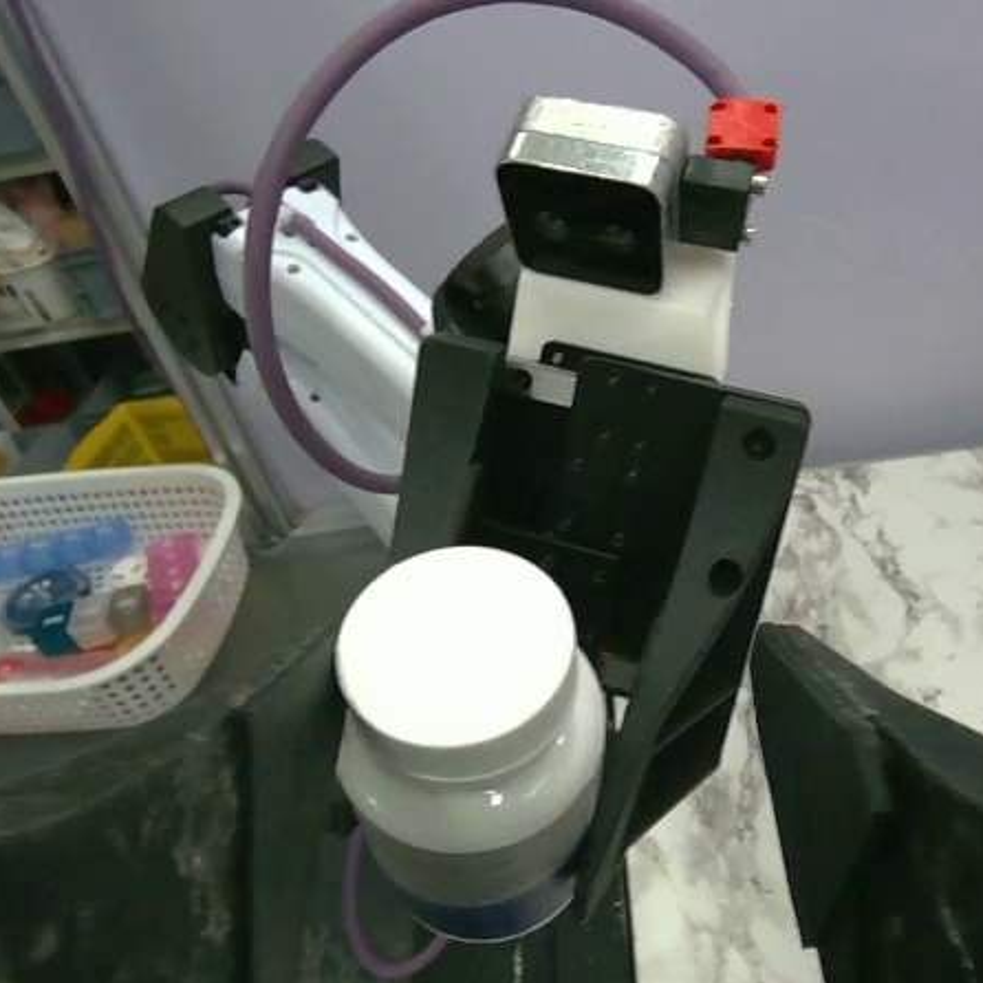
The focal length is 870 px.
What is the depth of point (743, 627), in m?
0.218
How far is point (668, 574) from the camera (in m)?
0.235
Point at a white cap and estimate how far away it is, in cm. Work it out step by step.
Position in the image: (459, 644)
Edge pixels: (367, 723), (561, 593)
Size in pixels = √((561 - 367)² + (723 - 593)²) = 234 px
Actual size ≈ 3.8 cm
Distance = focal length × actual size / size in pixels = 870 × 3.8 / 234 = 14.1 cm
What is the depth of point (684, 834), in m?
0.534
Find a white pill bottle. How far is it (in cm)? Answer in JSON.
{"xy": [479, 715], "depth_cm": 13.2}
